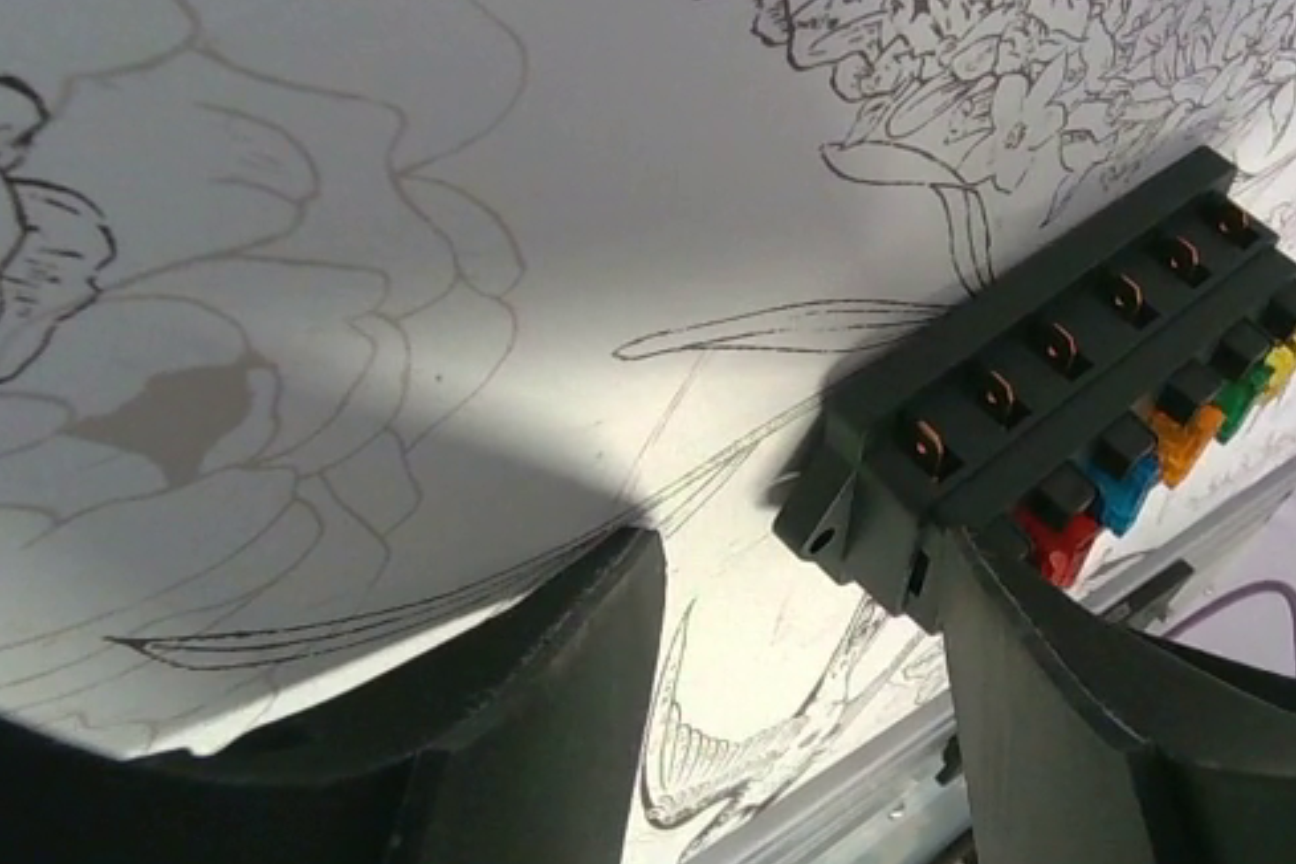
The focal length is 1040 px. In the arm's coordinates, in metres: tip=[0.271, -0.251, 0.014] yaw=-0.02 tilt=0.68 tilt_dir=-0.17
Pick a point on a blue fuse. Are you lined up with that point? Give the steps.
Blue fuse: at (1125, 494)
Spot straight below the gripper: (706, 488)
Error right in the image ≈ 0.057 m
Error up in the image ≈ -0.014 m
Image right, in the arm's axes = (cos(yaw), sin(yaw)) = (cos(-0.02), sin(-0.02)) = (1.000, -0.020)
Image up, in the arm's axes = (-sin(yaw), cos(yaw)) = (0.020, 1.000)
Move = error right × image right + error up × image up = 0.057 × (1.000, -0.020) + (-0.014) × (0.020, 1.000) = (0.057, -0.015) m
Goal = tip + move = (0.271, -0.251) + (0.057, -0.015) = (0.328, -0.266) m
Length of the move = √(0.057² + (-0.015)²) = 0.059 m
Lined up (within 0.02 m)? 0.059 ≥ 0.02, so no
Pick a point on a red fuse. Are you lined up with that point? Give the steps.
Red fuse: at (1058, 549)
Spot straight below the gripper: (706, 488)
Error right in the image ≈ 0.040 m
Error up in the image ≈ -0.013 m
Image right, in the arm's axes = (cos(yaw), sin(yaw)) = (cos(-0.02), sin(-0.02)) = (1.000, -0.020)
Image up, in the arm's axes = (-sin(yaw), cos(yaw)) = (0.020, 1.000)
Move = error right × image right + error up × image up = 0.040 × (1.000, -0.020) + (-0.013) × (0.020, 1.000) = (0.040, -0.014) m
Goal = tip + move = (0.271, -0.251) + (0.040, -0.014) = (0.311, -0.265) m
Length of the move = √(0.040² + (-0.014)²) = 0.042 m
Lined up (within 0.02 m)? 0.042 ≥ 0.02, so no
